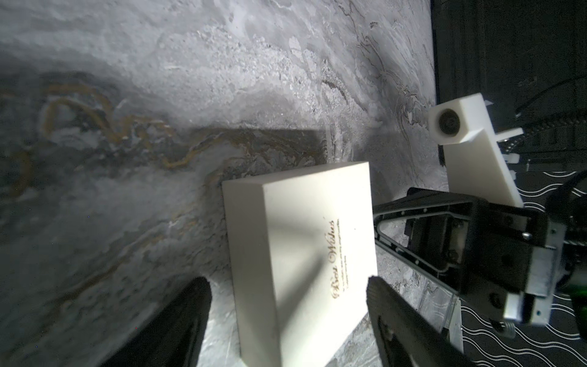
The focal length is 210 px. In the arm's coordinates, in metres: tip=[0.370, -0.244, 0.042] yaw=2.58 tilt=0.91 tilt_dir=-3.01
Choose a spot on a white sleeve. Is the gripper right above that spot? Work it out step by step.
White sleeve: at (301, 229)
Where the gripper would land: (289, 289)
Error right in the picture ≈ 0.002 m
Error up in the picture ≈ 0.026 m
Picture right, in the arm's axes = (cos(yaw), sin(yaw)) = (cos(2.58), sin(2.58)) = (-0.846, 0.533)
Picture up, in the arm's axes = (-sin(yaw), cos(yaw)) = (-0.533, -0.846)
Move = error right × picture right + error up × picture up = 0.002 × (-0.846, 0.533) + 0.026 × (-0.533, -0.846) = (-0.016, -0.021) m
Target = tip + move = (0.370, -0.244) + (-0.016, -0.021) = (0.354, -0.265) m
Distance to move = √((-0.016)² + (-0.021)²) = 0.026 m
Lined up (within 0.02 m)? 0.026 ≥ 0.02, so no
